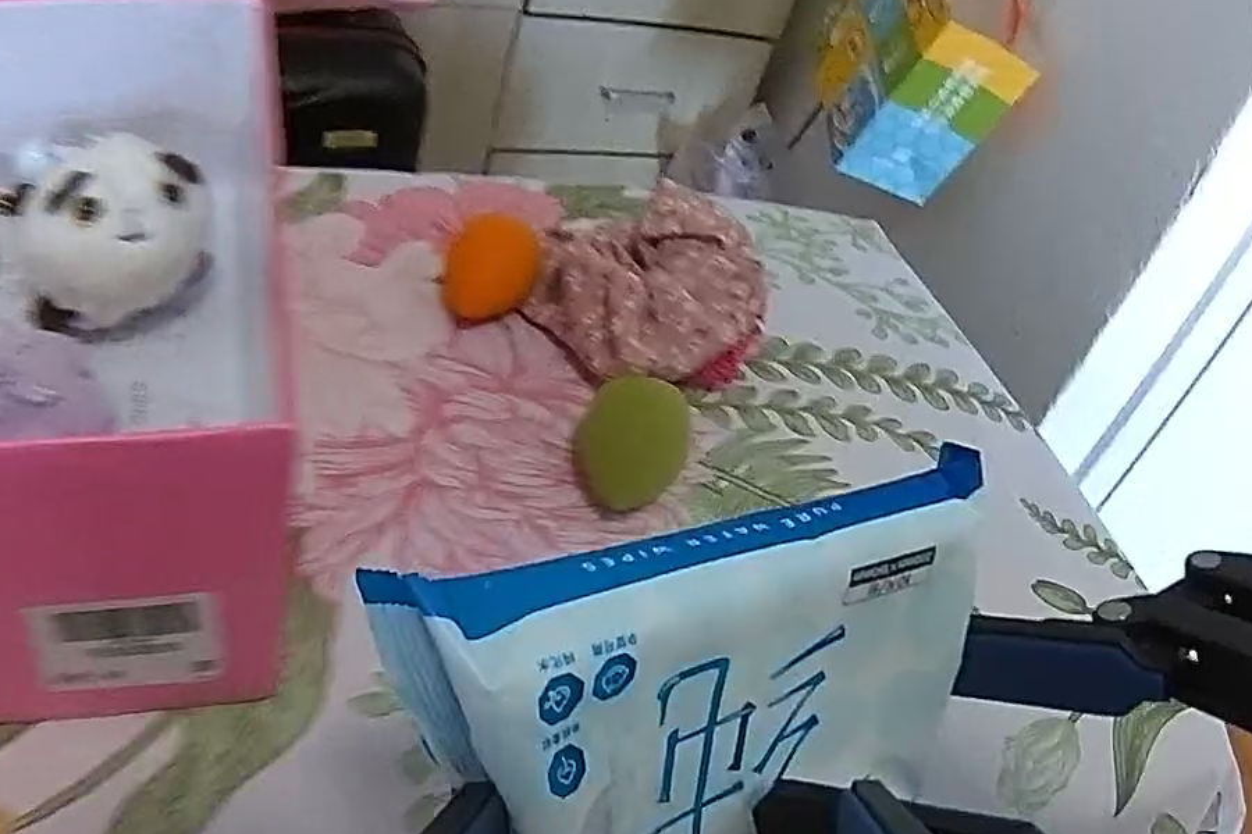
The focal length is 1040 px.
The bunched pink floral cloth or the blue-and-white wet wipes pack, which one's closer? -> blue-and-white wet wipes pack
The white plush or the flowered table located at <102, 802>, which one's closer? -> flowered table
The black suitcase or the green ball located at <636, 435>, which one's closer? -> green ball
The colourful paper bag or the orange ball located at <490, 262>, which one's closer? -> orange ball
Width of the green ball located at <636, 435> please. Measure in centimeters. -> 4.1
